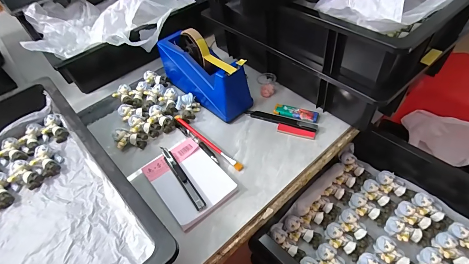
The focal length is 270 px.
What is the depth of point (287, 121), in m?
0.475
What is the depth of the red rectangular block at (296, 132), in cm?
46.1
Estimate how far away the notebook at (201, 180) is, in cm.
41.3
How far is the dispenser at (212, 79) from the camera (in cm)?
51.2
